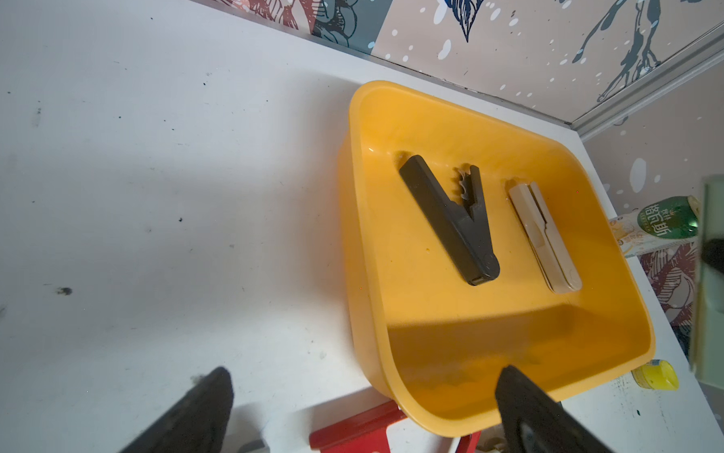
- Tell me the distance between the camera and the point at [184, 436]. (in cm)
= 7.1
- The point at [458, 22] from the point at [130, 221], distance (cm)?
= 44.4
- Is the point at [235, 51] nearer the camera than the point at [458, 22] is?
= yes
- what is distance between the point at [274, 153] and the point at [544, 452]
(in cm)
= 24.4
